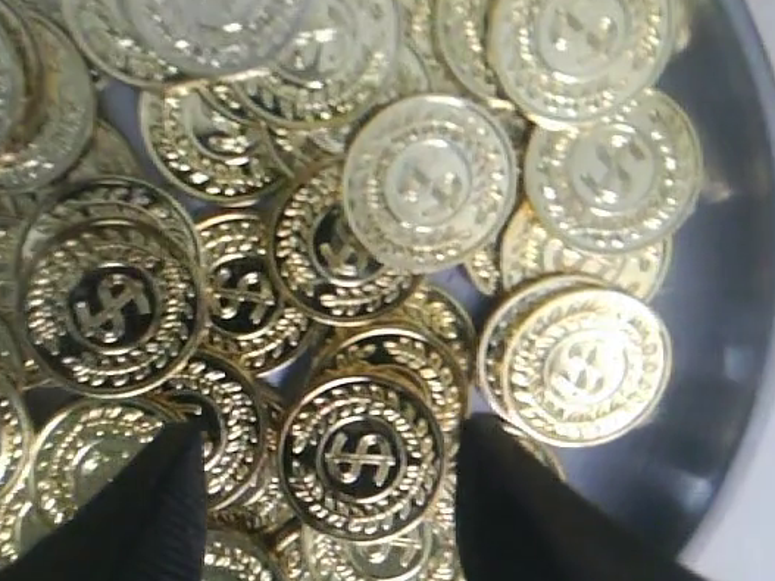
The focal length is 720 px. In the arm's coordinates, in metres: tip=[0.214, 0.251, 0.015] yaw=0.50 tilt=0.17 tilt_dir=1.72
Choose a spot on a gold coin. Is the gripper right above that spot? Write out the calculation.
Gold coin: pixel (587, 359)
Going straight down, the gripper lands at: (321, 418)
Gap right in the image ≈ 0.054 m
Gap up in the image ≈ 0.013 m
Image right, in the arm's axes = (cos(yaw), sin(yaw)) = (cos(0.50), sin(0.50)) = (0.878, 0.479)
Image up, in the arm's axes = (-sin(yaw), cos(yaw)) = (-0.479, 0.878)
Move = gap right × image right + gap up × image up = 0.054 × (0.878, 0.479) + 0.013 × (-0.479, 0.878) = (0.041, 0.037) m
Target = tip + move = (0.214, 0.251) + (0.041, 0.037) = (0.255, 0.288) m
Distance to move = √(0.041² + 0.037²) = 0.055 m
Lined up (within 0.02 m)? 0.055 ≥ 0.02, so no
